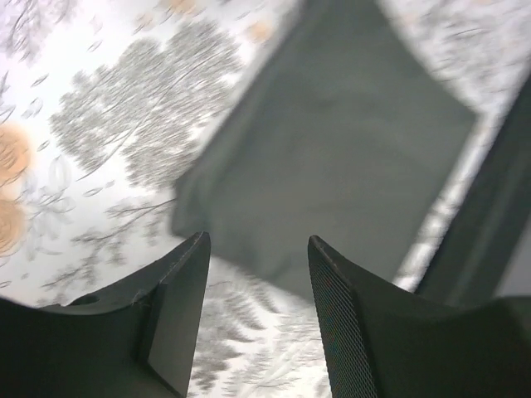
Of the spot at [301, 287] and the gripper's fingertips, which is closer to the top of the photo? the gripper's fingertips
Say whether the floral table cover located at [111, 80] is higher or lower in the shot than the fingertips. higher
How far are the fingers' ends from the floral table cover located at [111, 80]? 5.4in
